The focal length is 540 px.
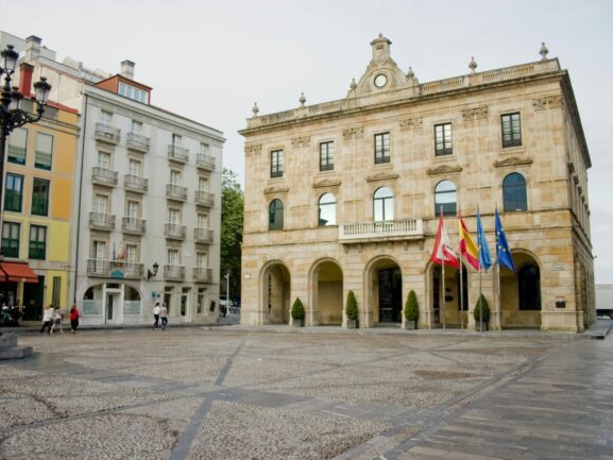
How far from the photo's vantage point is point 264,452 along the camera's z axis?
5646mm

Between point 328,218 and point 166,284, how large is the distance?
586 inches

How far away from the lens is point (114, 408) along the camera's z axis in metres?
7.67

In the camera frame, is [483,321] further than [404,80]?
No

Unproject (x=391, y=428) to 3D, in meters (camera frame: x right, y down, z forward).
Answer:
(1.05, 2.47, 6.75)

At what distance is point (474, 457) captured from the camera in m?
5.50

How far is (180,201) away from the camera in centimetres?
4349

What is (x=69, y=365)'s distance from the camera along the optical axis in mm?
12621

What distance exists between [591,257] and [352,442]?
4503cm

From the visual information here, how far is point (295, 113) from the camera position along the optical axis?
123 ft

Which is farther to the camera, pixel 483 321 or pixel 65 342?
pixel 483 321

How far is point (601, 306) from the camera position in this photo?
187 feet

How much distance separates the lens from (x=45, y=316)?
2677 centimetres

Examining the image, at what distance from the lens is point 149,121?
42.1 meters

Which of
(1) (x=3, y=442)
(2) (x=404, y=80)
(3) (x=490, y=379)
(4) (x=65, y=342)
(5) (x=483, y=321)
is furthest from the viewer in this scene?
(2) (x=404, y=80)

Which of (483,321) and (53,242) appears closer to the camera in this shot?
(483,321)

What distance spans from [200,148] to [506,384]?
39195 millimetres

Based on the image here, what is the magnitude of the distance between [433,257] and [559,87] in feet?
37.5

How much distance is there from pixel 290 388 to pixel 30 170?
30682 millimetres

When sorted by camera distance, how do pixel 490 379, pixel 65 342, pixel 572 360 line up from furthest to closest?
pixel 65 342 → pixel 572 360 → pixel 490 379

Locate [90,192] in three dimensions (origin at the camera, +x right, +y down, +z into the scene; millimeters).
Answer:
(-15081, -2601, 37455)

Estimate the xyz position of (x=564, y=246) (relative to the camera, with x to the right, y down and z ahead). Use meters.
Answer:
(13.34, 0.88, 28.35)

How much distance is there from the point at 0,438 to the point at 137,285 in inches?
1388
